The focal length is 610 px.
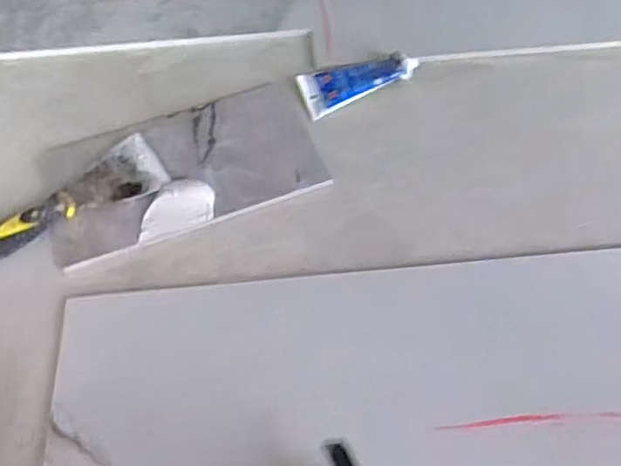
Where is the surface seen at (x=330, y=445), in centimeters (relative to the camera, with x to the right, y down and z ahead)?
(1.4, 15.0, 43.1)

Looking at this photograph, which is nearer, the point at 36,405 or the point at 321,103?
the point at 36,405

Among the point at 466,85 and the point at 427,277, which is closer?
the point at 427,277

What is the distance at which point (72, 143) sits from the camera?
2.132ft

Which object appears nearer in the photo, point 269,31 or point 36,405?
point 36,405

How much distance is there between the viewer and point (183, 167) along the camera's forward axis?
24.90 inches

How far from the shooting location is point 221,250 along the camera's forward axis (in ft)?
1.947

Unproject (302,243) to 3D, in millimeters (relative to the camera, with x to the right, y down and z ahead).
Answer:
(-8, 10, 596)

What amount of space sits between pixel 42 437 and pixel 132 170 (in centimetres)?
26.0

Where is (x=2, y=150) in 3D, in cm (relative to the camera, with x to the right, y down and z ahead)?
(-32.4, -8.7, 64.3)

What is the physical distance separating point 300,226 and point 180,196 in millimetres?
122

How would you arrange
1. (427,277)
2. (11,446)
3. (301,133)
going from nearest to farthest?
(11,446) < (427,277) < (301,133)

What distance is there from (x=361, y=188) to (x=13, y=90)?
412mm

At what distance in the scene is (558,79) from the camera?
68.0 cm

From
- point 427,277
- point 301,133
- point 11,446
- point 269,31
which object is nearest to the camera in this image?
point 11,446

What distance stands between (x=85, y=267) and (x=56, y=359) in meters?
0.088

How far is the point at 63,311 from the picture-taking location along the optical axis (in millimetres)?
557

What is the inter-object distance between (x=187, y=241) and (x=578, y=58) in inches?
18.62

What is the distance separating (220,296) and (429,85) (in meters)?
0.327

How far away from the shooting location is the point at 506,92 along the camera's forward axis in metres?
0.677

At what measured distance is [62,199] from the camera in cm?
59.6

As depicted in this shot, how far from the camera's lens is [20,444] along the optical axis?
0.503 m

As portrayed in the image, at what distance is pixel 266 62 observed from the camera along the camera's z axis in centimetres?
70.9
